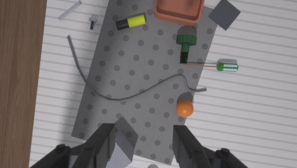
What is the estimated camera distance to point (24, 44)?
119.9cm

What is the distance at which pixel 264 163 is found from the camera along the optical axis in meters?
0.435

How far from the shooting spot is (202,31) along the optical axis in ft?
1.339

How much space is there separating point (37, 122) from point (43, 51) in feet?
0.611

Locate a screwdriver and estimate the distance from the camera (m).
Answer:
(222, 67), 0.393 m

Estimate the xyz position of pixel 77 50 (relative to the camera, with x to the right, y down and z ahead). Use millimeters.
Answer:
(-181, -85, 413)

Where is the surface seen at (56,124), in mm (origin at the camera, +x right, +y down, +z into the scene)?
(-242, 108, 427)

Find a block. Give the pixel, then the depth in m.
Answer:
(121, 152), 0.363 m

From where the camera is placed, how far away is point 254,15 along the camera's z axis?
40.7cm

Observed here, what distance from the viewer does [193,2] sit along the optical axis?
400 mm

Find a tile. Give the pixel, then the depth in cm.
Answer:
(224, 14), 40.2 cm

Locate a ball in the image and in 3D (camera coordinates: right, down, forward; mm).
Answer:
[184, 108], at (85, 58, 380)

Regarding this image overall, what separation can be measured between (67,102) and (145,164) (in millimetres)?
263

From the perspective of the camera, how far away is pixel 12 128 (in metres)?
1.247

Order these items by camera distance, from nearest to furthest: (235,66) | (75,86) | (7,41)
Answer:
1. (235,66)
2. (75,86)
3. (7,41)

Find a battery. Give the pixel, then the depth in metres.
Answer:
(130, 22), 0.386 metres

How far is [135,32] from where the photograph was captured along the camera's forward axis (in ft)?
1.340

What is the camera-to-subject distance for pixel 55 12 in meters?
0.406

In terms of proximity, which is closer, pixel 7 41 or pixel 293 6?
pixel 293 6

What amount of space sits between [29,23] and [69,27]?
1.079 meters

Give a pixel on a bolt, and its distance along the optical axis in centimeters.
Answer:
(185, 46), 37.8 centimeters

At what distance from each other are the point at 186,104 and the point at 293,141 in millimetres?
318

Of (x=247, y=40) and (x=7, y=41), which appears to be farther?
(x=7, y=41)
